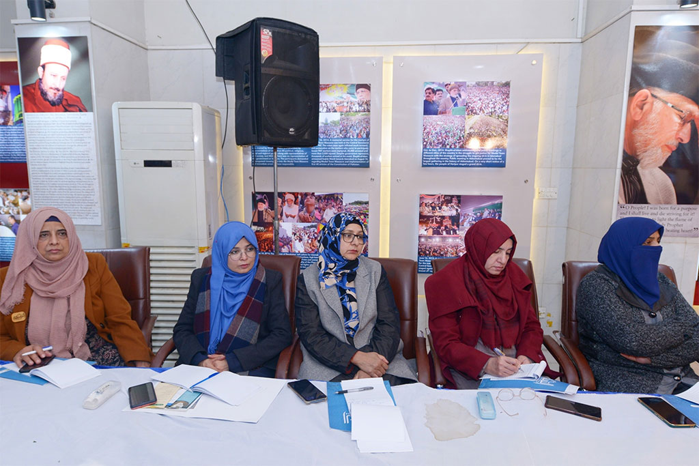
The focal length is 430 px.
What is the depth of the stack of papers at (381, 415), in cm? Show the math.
Opposite edges: (369, 378), (384, 452)
Physical span across the line of sight ≈ 21.9 cm
Span in the image = √((384 − 369)² + (452 − 378)²) = 76 px
Distance from the camera = focal length × physical span / span in the image = 430 × 21.9 / 76 = 123.9 cm
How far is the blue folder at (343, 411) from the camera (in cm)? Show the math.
Opposite edges: (326, 402), (395, 402)
Physical span across the line of sight ≈ 20.9 cm
Span in the image = 395 − 326 = 69 px
Distance from the camera = focal length × physical span / span in the image = 430 × 20.9 / 69 = 130.2 cm
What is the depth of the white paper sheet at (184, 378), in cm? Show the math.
Opposite edges: (151, 378), (217, 372)
Physical span across the line of sight ≈ 23.0 cm
Span in the image = √((217 − 151)² + (378 − 372)²) = 66 px
Distance from the camera = focal length × physical span / span in the image = 430 × 23.0 / 66 = 149.8 cm
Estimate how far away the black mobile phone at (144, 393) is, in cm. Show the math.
Opposite edges: (128, 399), (155, 392)
Physical span across the line of sight ≈ 8.7 cm
Span in the image = √((155 − 128)² + (399 − 392)²) = 28 px
Distance from the camera = focal length × physical span / span in the image = 430 × 8.7 / 28 = 133.6 cm
